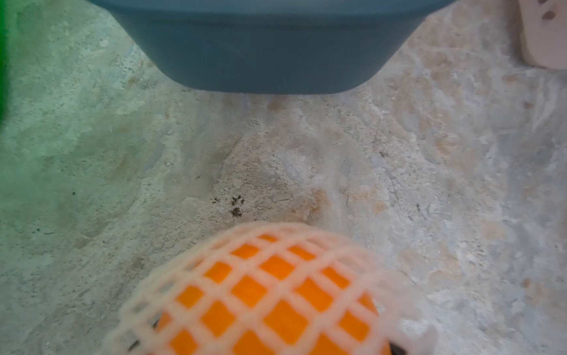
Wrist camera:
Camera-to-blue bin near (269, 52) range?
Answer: Approx. 3.3 in
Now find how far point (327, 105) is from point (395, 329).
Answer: Approx. 4.4 in
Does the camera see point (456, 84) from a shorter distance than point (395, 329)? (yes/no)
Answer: No
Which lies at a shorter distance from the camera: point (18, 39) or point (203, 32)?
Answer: Point (203, 32)
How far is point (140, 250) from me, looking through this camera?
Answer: Approx. 4.3 in
